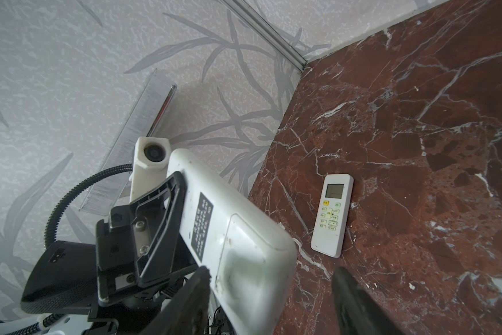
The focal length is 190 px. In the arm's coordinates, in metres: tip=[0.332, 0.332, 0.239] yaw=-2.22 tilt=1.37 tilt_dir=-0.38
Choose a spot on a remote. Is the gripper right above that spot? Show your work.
Remote: at (227, 229)
Going straight down, the gripper lands at: (266, 275)
Gap right in the image: about -0.003 m
Gap up in the image: about 0.018 m
Image right, in the arm's axes = (cos(yaw), sin(yaw)) = (cos(-2.22), sin(-2.22)) = (-0.605, -0.797)
Image up, in the arm's axes = (-sin(yaw), cos(yaw)) = (0.797, -0.605)
Move = gap right * image right + gap up * image up = -0.003 * (-0.605, -0.797) + 0.018 * (0.797, -0.605) = (0.016, -0.008) m
New position = tip + move = (0.332, 0.332) + (0.016, -0.008) = (0.348, 0.324) m
Distance to move = sqrt(0.016^2 + (-0.008)^2) = 0.018 m
Lined up (within 0.02 m)? 0.018 < 0.02, so yes
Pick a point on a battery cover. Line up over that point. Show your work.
Battery cover: at (253, 259)
Going straight down, the gripper lands at: (266, 275)
Gap right in the image: about 0.009 m, ignoring height (the point only appears left of the landing spot because of the viewpoint)
Gap up in the image: about 0.002 m
Image right, in the arm's axes = (cos(yaw), sin(yaw)) = (cos(-2.22), sin(-2.22)) = (-0.605, -0.797)
Image up, in the arm's axes = (-sin(yaw), cos(yaw)) = (0.797, -0.605)
Move = gap right * image right + gap up * image up = 0.009 * (-0.605, -0.797) + 0.002 * (0.797, -0.605) = (-0.004, -0.008) m
New position = tip + move = (0.332, 0.332) + (-0.004, -0.008) = (0.328, 0.324) m
Distance to move = sqrt((-0.004)^2 + (-0.008)^2) = 0.009 m
Lined up before moving (within 0.02 m)? 0.009 < 0.02, so yes
